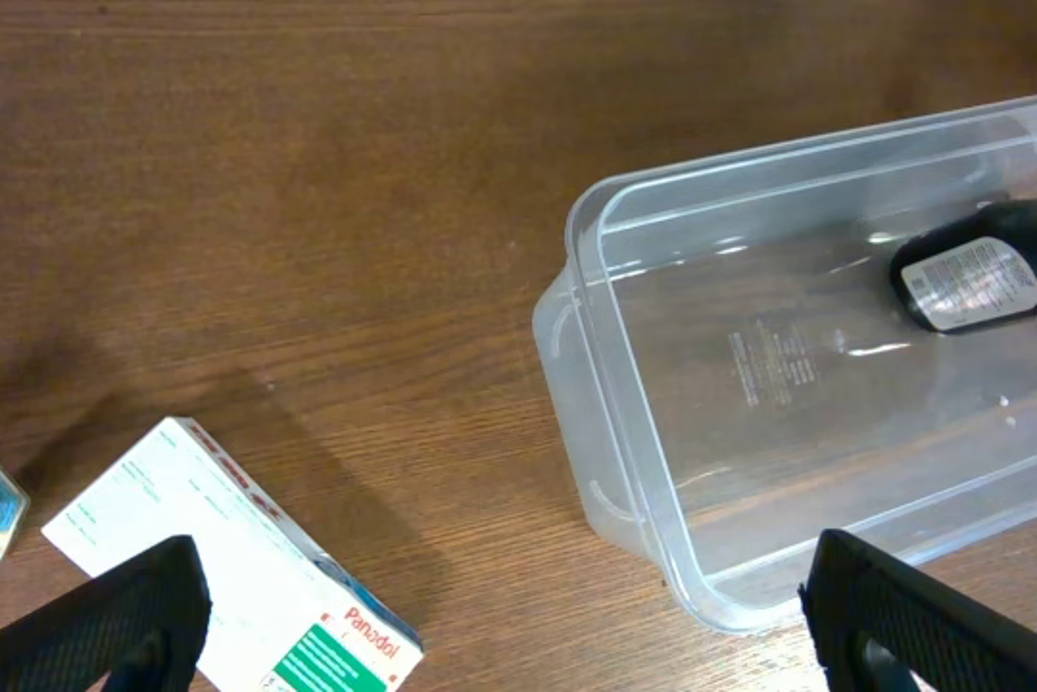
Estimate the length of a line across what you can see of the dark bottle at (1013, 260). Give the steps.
Real span ~ 4.8 cm
Endpoints: (1000, 204), (1027, 316)
Span in pixels = sqrt((1027 - 1000)**2 + (316 - 204)**2) = 115 px
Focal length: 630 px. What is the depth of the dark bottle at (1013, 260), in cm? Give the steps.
Depth = focal length * real span / span in pixels = 630 * 4.8 / 115 = 26.3 cm
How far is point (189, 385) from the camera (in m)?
0.239
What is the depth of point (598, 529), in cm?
26.2
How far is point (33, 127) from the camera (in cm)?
24.4
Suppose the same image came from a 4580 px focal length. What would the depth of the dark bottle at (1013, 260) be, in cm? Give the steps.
Depth = focal length * real span / span in pixels = 4580 * 4.8 / 115 = 191.2 cm
